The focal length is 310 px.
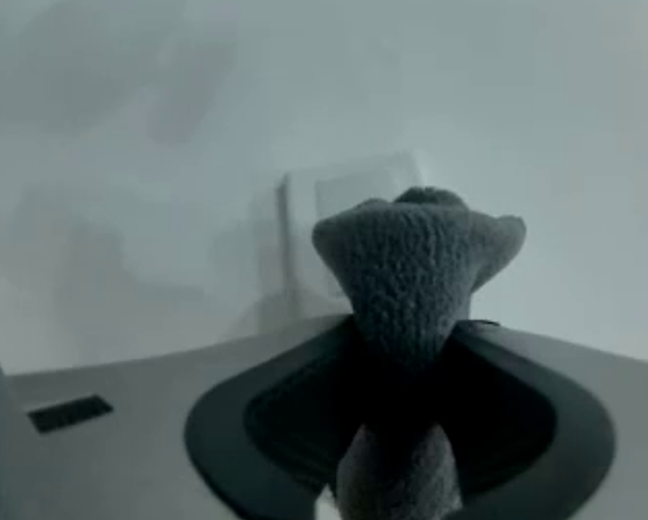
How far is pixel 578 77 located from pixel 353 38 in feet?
0.64

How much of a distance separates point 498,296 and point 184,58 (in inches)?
11.43

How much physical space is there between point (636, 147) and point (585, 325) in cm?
14.7

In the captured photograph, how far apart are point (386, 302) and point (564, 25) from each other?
0.986ft

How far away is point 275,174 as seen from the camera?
19.0cm

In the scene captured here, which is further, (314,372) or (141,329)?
(141,329)

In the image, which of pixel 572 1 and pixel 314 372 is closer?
pixel 314 372

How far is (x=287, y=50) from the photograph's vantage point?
20.5 cm

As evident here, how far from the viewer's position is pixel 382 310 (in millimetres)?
93

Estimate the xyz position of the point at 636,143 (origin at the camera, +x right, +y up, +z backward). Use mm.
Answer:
(237, 71, -149)

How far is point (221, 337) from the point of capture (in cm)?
17.9

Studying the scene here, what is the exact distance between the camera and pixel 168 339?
0.602 ft

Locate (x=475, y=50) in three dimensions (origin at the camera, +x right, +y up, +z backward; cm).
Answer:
(11.5, 15.8, -18.0)

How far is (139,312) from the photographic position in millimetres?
189

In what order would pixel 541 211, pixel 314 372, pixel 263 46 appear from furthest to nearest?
pixel 263 46 > pixel 541 211 > pixel 314 372

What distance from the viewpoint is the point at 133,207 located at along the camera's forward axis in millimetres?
201

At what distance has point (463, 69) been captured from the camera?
0.18m
